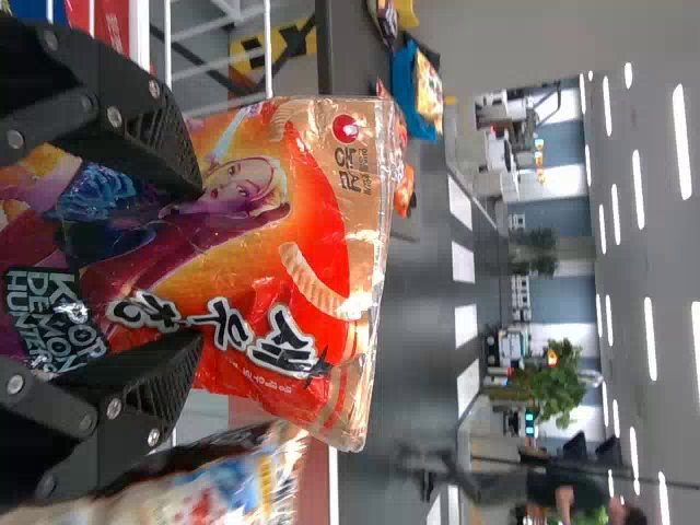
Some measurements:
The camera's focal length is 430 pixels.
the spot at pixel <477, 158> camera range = 5.99 meters
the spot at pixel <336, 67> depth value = 1.01 meters
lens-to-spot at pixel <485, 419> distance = 6.84 meters
